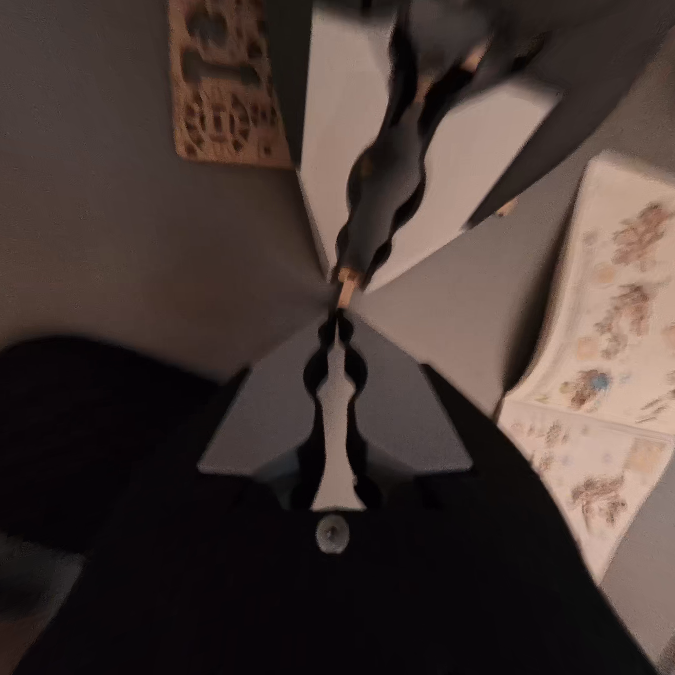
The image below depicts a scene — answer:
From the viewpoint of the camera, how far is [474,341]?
0.178 metres

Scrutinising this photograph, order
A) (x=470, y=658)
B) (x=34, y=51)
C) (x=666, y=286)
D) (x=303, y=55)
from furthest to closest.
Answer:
(x=666, y=286) > (x=34, y=51) > (x=303, y=55) > (x=470, y=658)

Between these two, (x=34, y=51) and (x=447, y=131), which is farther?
(x=34, y=51)

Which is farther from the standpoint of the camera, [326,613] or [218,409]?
[218,409]

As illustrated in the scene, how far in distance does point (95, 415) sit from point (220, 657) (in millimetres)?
152

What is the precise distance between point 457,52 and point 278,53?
59 millimetres

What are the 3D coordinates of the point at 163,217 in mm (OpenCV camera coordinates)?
(-90, -62, 146)

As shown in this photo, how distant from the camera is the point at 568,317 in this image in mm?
164

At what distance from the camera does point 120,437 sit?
149mm

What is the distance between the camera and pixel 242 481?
0.063 metres

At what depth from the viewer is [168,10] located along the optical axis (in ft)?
0.417

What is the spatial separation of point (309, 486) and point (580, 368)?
0.183m

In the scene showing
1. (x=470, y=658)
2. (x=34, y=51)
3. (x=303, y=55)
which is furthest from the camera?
(x=34, y=51)

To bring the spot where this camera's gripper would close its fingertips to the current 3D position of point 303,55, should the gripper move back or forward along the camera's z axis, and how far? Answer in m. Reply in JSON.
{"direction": "back", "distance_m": 0.075}

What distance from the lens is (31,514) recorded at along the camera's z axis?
153 millimetres

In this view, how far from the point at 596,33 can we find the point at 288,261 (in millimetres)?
129

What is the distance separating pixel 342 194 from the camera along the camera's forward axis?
0.106 m

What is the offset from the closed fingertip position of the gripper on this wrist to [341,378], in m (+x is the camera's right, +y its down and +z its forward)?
(0.004, 0.039, 0.022)

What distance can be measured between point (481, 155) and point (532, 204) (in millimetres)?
107

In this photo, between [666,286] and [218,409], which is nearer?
[218,409]

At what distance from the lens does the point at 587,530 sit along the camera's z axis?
0.219 meters

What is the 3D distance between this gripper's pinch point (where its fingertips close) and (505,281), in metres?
0.107

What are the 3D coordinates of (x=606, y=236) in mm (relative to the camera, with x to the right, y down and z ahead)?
(157, -59, 166)

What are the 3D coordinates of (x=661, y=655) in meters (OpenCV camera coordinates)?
(0.304, 0.299, 0.266)

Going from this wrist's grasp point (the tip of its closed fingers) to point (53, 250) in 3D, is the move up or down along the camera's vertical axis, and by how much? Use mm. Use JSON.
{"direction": "up", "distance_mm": 31}

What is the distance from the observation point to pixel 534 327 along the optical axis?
0.590 ft

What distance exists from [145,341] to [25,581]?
7.22 inches
